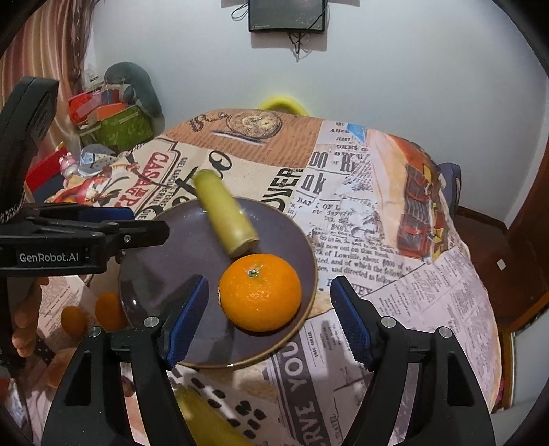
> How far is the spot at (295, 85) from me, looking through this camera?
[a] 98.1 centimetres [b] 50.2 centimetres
a
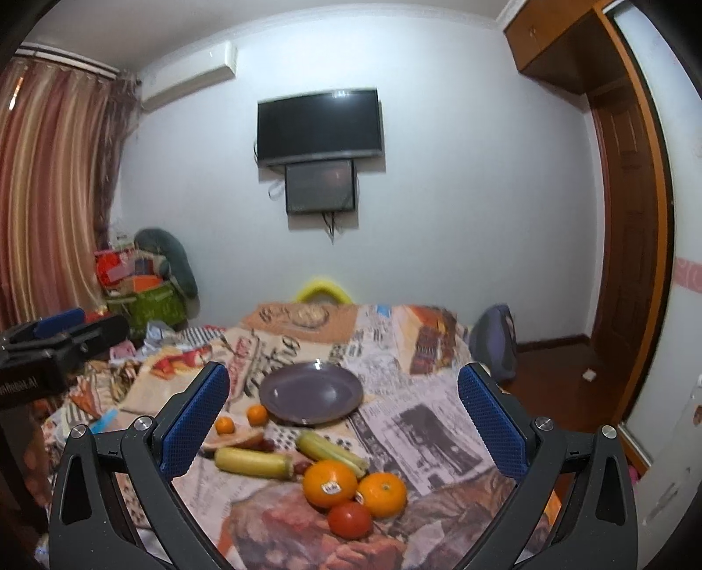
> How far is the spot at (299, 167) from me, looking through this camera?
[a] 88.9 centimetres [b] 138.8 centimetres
b
